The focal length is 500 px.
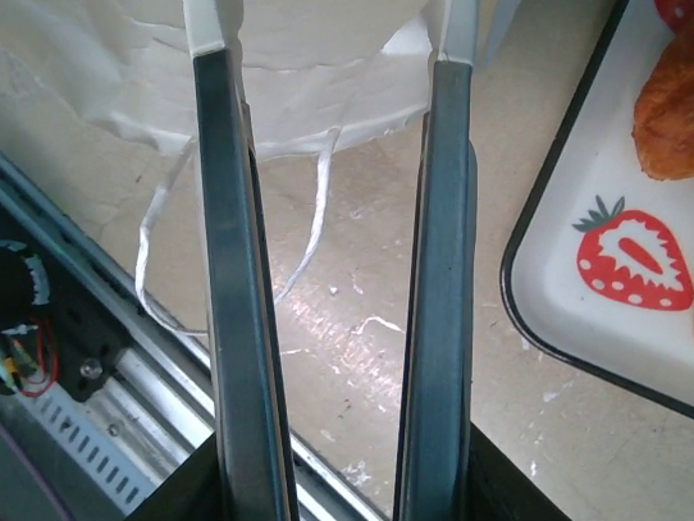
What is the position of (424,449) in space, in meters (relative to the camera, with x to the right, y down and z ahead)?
(0.012, 0.029, 0.076)

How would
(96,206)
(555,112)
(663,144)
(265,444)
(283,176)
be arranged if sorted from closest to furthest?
1. (265,444)
2. (663,144)
3. (555,112)
4. (283,176)
5. (96,206)

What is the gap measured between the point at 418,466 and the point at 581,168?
229 millimetres

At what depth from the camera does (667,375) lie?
25.8 cm

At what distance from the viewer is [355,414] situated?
0.314 m

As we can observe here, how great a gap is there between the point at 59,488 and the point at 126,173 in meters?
0.260

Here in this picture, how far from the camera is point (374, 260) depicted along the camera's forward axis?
0.300 m

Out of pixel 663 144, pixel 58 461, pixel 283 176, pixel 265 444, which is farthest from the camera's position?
pixel 58 461

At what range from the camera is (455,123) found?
8.9 centimetres

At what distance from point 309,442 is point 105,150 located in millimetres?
244

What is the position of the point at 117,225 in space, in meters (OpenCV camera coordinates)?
(-0.163, -0.024, 0.351)

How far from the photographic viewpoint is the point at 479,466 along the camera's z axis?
7.7 cm

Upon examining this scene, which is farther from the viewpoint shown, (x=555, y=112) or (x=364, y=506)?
(x=364, y=506)

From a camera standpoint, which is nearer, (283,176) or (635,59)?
(635,59)

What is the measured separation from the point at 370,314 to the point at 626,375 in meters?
0.142

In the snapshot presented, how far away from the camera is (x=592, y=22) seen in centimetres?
25.4

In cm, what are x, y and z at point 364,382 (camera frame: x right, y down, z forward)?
(1.1, 7.5, 31.0)

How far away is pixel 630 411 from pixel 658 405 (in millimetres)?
14

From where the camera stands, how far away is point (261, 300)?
8.1 cm

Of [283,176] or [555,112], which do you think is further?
[283,176]

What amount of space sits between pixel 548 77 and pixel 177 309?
0.883 ft

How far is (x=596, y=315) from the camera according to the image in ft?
0.868

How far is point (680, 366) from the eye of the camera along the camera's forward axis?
0.839 ft
